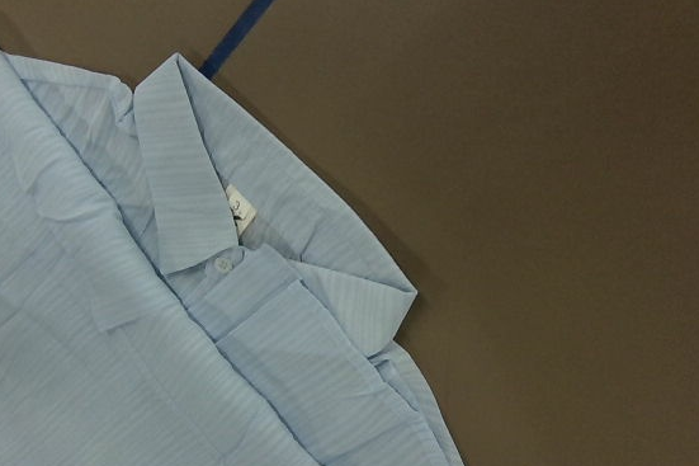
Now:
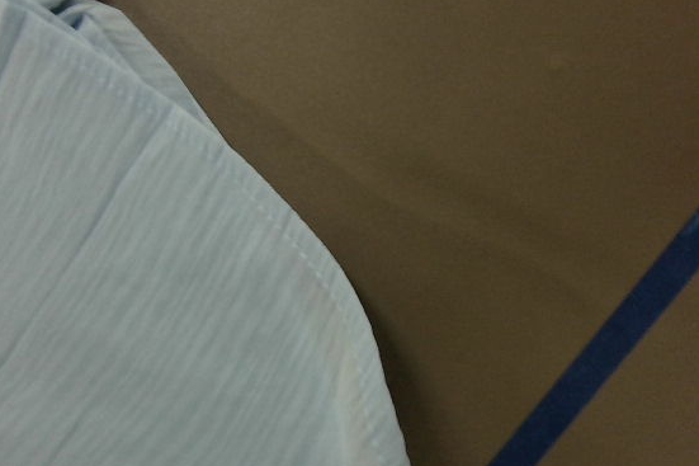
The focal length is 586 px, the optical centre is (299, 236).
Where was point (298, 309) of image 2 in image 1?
out of view
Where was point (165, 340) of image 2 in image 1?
out of view
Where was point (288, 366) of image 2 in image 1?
out of view
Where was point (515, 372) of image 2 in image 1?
out of view
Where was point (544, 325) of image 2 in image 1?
out of view
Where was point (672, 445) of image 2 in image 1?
out of view
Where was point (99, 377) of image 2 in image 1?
out of view
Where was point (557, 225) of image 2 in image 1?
out of view
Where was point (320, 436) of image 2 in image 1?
out of view
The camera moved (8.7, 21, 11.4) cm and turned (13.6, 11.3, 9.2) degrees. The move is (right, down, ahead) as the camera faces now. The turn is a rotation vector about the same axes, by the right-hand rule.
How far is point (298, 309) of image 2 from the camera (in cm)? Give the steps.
Match in image 1: out of view, so can't triangulate
Depth ≈ 17.3 cm
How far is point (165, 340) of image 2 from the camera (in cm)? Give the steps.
Match in image 1: out of view, so can't triangulate
Depth ≈ 18.4 cm
